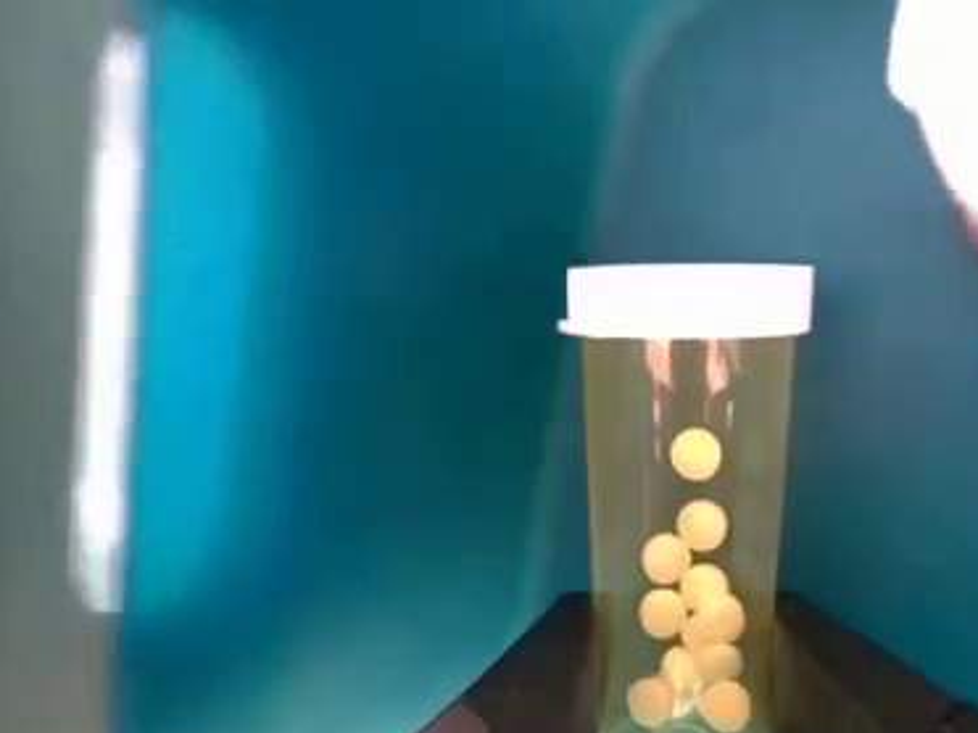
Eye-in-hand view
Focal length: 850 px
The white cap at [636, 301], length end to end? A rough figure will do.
Around 23 millimetres

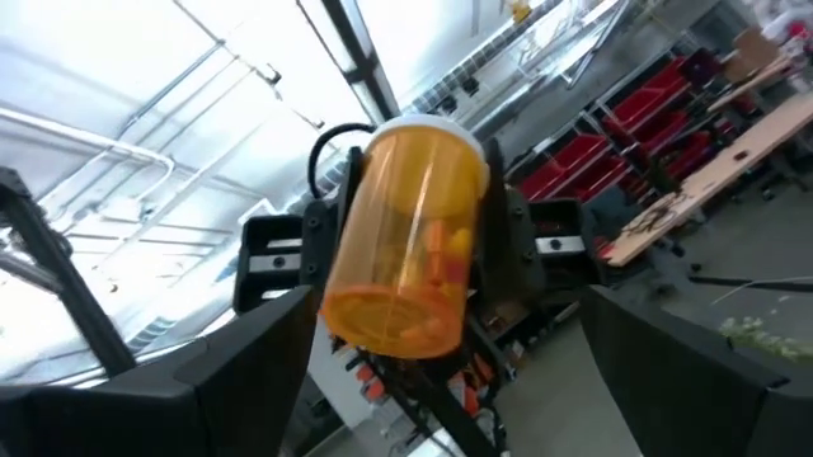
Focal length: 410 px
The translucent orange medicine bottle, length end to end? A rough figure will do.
Around 75 millimetres

